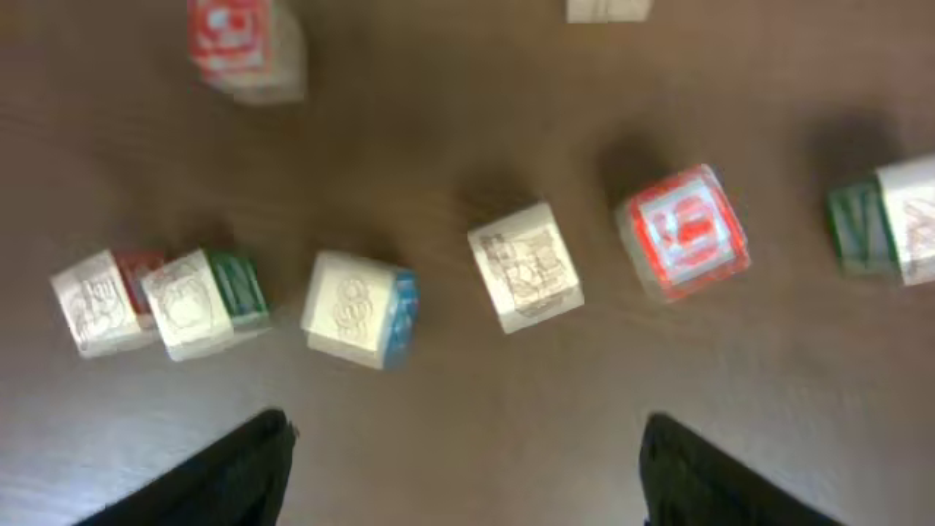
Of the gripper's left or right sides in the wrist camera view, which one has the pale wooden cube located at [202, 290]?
left
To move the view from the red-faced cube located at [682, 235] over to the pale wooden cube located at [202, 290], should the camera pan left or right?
left
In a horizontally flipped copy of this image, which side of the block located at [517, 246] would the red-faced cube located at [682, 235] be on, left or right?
left
